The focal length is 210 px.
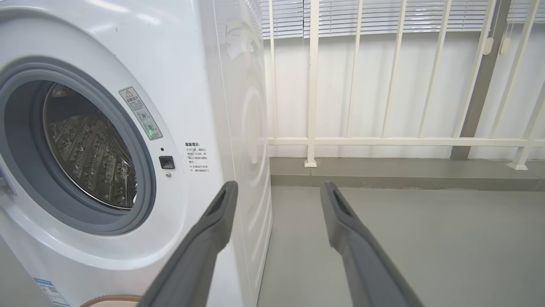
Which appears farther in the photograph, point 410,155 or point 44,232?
point 410,155

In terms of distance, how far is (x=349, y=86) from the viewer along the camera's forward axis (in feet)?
3.999

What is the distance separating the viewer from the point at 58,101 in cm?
47.8

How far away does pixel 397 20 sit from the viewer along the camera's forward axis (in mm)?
1032

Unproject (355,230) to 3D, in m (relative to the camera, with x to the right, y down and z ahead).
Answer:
(0.030, 0.022, 0.076)

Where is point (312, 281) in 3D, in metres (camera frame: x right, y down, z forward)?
(0.131, 0.359, 0.673)

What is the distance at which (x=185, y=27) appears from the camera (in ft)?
0.805

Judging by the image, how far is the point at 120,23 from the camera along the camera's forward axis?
252 mm

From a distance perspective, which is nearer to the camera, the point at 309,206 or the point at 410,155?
the point at 309,206

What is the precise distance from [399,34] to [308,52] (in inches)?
18.06

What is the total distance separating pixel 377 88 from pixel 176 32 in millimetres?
1237

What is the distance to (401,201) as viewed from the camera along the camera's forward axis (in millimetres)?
1056

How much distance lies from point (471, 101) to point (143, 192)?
1.639 m

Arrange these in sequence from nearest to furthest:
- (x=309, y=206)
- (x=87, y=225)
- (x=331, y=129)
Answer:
(x=87, y=225) < (x=309, y=206) < (x=331, y=129)

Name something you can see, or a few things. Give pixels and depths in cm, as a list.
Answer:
- white railing [312,85]: 114.7 cm
- white washing machine [106,39]: 26.1 cm
- plain grey floor [425,238]: 81.6 cm

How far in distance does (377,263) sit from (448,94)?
60.76 inches

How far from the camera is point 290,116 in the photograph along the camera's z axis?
1.316m

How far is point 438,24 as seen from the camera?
97.9cm
